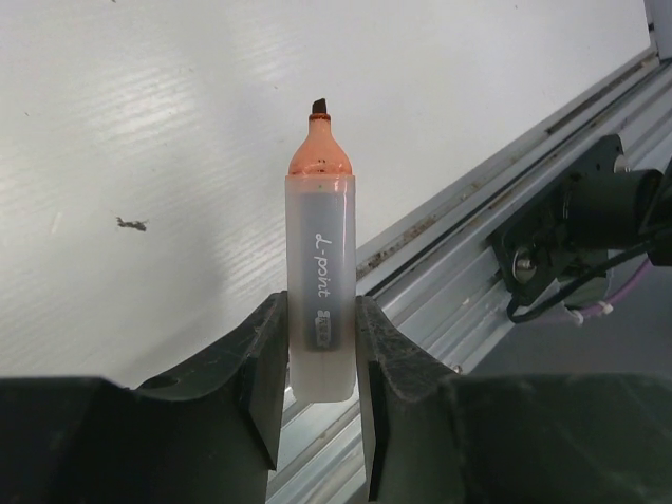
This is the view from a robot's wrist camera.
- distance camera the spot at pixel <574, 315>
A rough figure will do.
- I'd say 38 cm.
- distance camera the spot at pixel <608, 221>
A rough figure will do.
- I'd say 31 cm.
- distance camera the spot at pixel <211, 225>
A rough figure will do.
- I'd say 20 cm.
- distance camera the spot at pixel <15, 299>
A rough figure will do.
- I'd say 16 cm.
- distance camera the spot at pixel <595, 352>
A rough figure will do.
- I'd say 41 cm.
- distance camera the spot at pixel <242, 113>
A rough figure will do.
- I'd say 21 cm.
